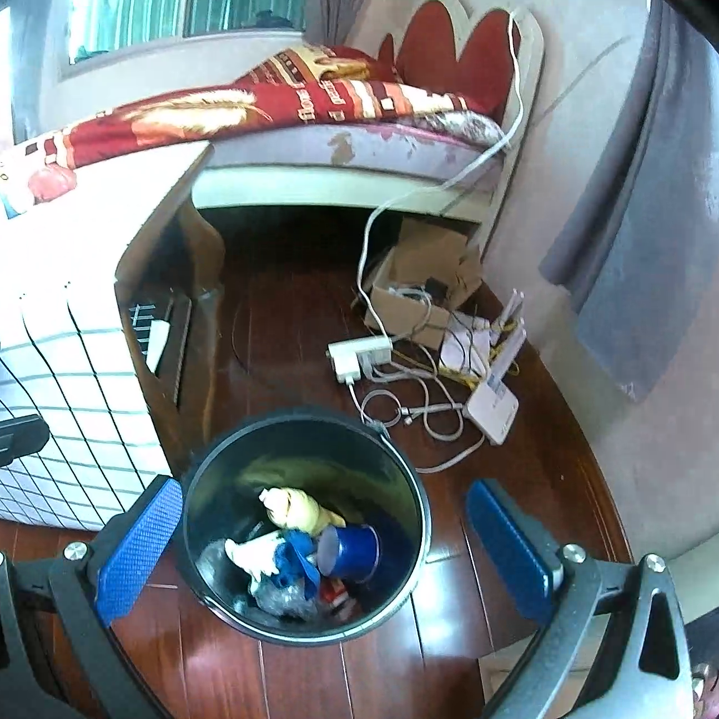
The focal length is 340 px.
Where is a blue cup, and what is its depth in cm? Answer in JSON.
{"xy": [352, 552], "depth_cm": 38.4}
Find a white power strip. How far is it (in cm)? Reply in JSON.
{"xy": [358, 352], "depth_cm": 71.0}
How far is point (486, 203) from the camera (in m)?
0.766
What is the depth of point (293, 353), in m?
0.771
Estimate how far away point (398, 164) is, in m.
0.669
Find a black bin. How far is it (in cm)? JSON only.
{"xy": [423, 513], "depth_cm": 29.9}
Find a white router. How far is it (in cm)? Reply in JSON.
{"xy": [492, 408], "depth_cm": 66.1}
